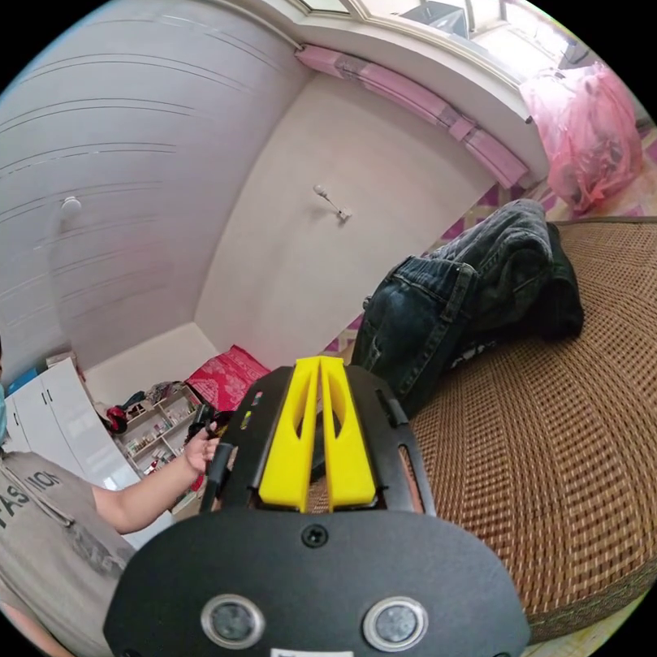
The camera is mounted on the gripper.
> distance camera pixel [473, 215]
1.8 metres
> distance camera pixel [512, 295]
0.3 metres
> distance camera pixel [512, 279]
0.3 metres
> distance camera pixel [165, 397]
2.9 metres
